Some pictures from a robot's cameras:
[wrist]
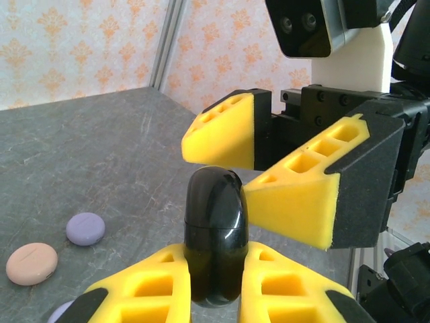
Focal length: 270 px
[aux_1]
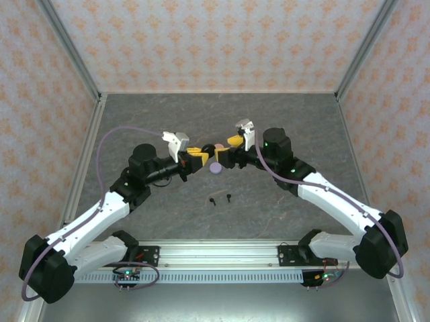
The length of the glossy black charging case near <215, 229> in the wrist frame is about 43 mm.
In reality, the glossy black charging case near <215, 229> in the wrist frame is 19 mm wide.
